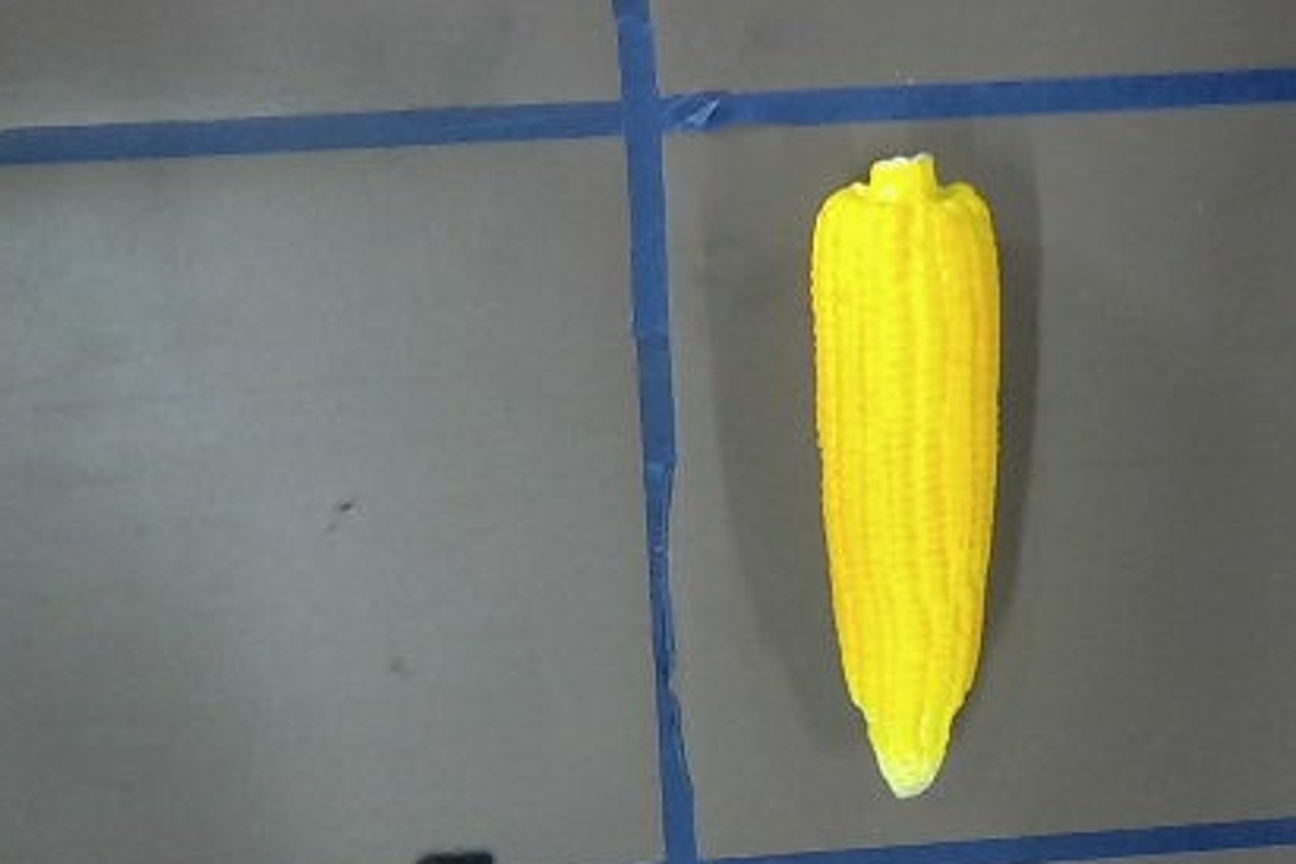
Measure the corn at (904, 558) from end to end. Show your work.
Real size ≈ 18.7 cm
Edge pixels: (904, 159), (904, 796)
Size in pixels = 796 − 159 = 637 px
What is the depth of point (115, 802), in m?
0.446
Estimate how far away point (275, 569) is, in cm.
43.1
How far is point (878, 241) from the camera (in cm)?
37.8
